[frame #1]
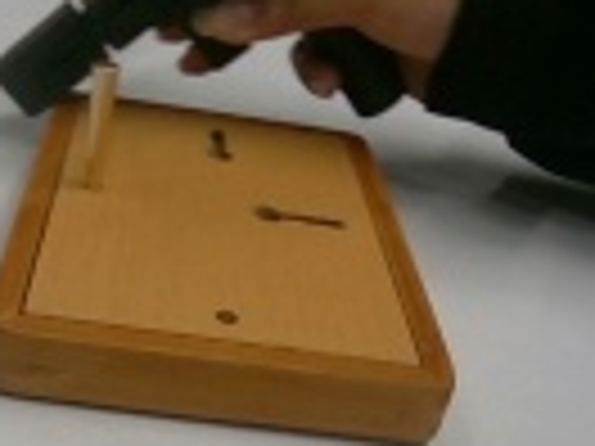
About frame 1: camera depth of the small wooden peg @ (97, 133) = 32.3 centimeters.
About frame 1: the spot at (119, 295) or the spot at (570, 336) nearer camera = The spot at (119, 295).
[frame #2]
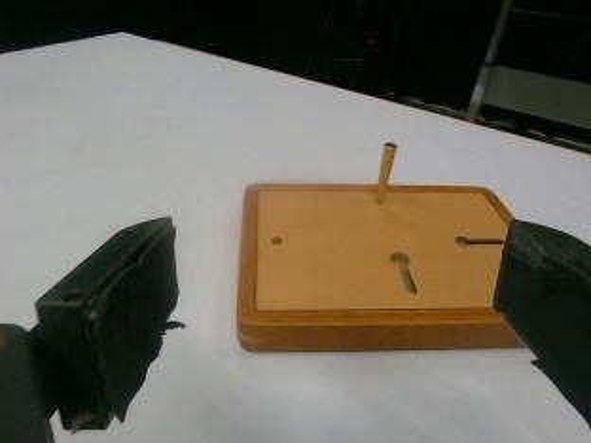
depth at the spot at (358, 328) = 18.8 centimeters.
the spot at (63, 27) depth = 91.2 centimeters.
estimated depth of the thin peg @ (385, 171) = 25.7 centimeters.
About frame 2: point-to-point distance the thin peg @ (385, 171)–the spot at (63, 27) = 95.8 centimeters.
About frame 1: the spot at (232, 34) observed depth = 35.7 centimeters.
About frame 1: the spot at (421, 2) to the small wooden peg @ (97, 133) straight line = 12.4 centimeters.
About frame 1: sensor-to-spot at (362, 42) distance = 38.4 centimeters.
